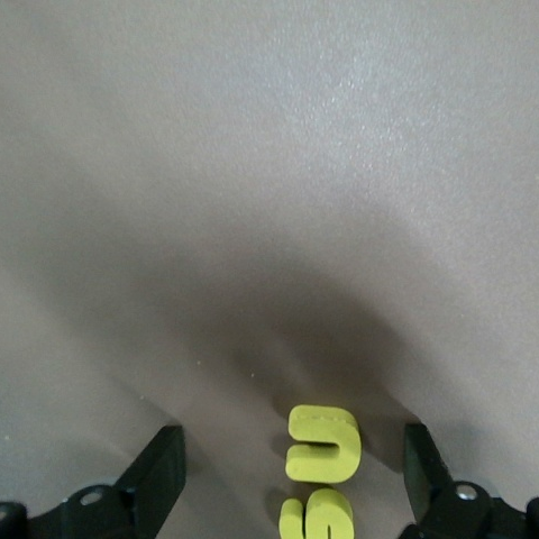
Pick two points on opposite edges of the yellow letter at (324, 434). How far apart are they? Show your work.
Real size: about 2.4 cm
Edge pixels: (321, 481), (326, 406)
Size in pixels = sqrt((326 - 321)^2 + (481 - 406)^2) = 75 px
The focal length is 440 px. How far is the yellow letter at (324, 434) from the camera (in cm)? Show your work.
Distance = focal length * real size / size in pixels = 440 * 2.4 / 75 = 14.1 cm
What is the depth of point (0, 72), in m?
0.128
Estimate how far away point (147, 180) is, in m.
0.133
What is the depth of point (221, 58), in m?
0.128
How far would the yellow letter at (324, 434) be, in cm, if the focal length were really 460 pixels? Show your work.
Distance = focal length * real size / size in pixels = 460 * 2.4 / 75 = 14.7 cm
